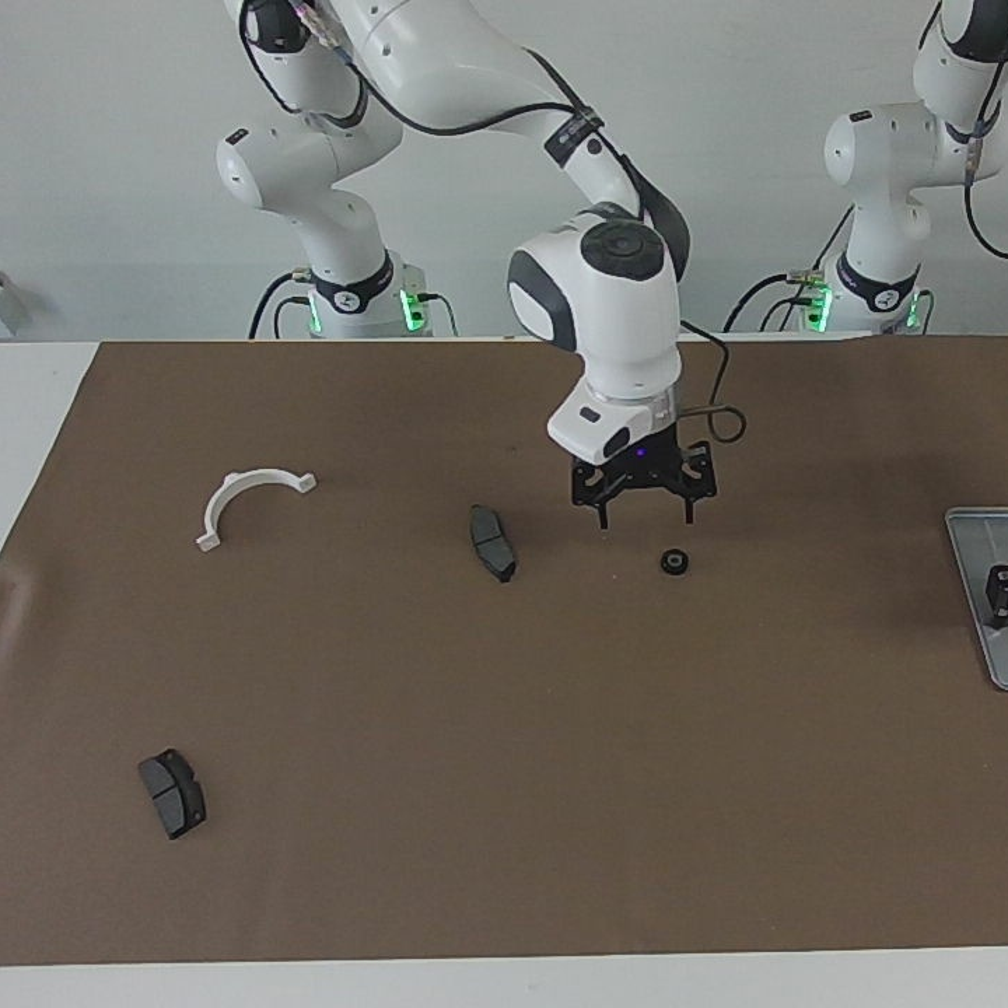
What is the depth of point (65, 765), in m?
0.868
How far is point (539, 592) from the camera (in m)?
0.999
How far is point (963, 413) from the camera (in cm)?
116.9
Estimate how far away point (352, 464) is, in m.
1.105
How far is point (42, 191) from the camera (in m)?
1.696
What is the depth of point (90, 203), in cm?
173.1
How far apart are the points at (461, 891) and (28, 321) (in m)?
1.833
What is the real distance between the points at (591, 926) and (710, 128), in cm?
143.1
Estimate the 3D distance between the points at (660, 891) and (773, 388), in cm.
67.9
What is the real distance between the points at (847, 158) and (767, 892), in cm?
89.3
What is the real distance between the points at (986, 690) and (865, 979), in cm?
32.8
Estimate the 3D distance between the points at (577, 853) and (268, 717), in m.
0.355
